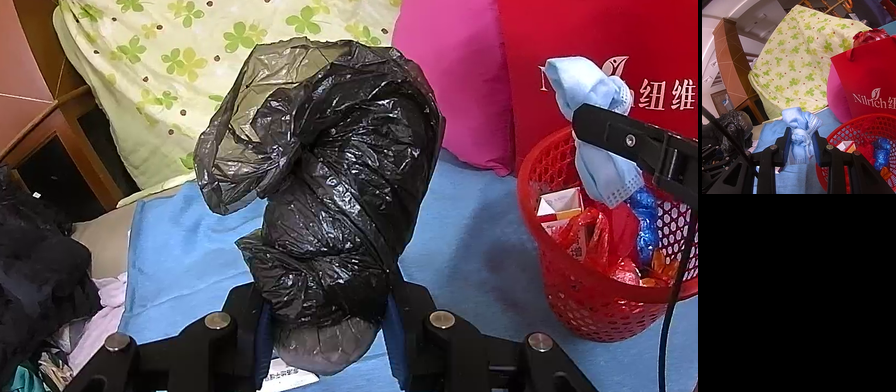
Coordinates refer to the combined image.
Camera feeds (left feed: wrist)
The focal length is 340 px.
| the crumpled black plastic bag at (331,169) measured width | 0.074 m. |
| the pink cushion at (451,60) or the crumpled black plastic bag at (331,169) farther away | The pink cushion. |
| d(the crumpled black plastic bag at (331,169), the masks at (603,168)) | 0.136 m. |
